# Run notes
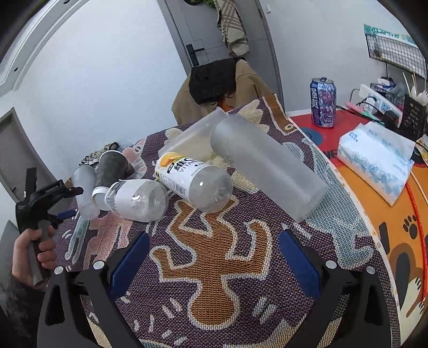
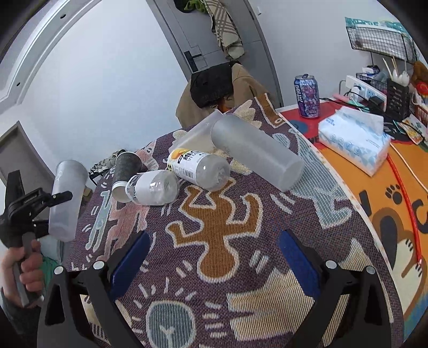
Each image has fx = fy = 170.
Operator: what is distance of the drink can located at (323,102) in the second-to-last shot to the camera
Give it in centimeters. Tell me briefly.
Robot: 26.6 cm.
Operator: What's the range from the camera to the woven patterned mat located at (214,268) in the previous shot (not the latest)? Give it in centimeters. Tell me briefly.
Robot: About 17.4 cm.
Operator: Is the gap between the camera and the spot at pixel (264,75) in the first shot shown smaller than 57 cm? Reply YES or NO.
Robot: NO
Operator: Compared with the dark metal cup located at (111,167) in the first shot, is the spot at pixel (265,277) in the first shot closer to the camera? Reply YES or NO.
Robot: YES
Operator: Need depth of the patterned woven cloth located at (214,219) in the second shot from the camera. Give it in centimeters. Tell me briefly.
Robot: Roughly 25.2 cm.
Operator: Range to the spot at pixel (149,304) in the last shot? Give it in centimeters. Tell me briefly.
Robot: 17.8 cm, roughly.
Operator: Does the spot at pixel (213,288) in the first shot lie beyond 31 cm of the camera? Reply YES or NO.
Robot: NO
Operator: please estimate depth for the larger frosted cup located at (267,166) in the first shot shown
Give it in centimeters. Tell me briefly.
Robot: Depth: 19.5 cm.
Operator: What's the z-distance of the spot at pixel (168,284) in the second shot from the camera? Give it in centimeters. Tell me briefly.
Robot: Estimated at 19.6 cm.
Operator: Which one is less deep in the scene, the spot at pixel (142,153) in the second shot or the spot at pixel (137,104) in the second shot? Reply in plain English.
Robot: Should be the spot at pixel (142,153) in the second shot.
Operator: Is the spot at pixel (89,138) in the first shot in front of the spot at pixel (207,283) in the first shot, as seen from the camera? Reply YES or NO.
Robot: NO
